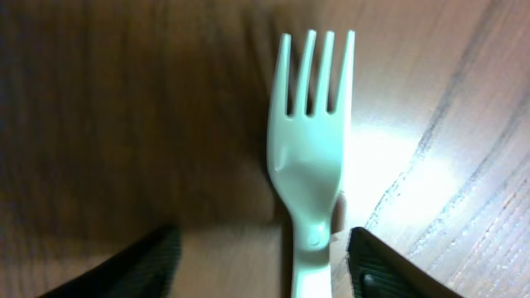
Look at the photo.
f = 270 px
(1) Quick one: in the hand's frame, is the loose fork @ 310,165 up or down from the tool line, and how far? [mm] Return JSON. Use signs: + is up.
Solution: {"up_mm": 31}
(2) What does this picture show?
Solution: A pale green fork lies on a dark wooden surface, with two blurry dark gripper tips at the bottom edge.
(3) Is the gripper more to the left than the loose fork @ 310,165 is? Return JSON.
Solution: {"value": true}
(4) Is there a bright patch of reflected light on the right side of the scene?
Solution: Yes, a bright patch of reflected light shows on the right side.
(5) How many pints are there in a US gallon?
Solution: There are eight pints in a US gallon.
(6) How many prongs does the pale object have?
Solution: It has four prongs.
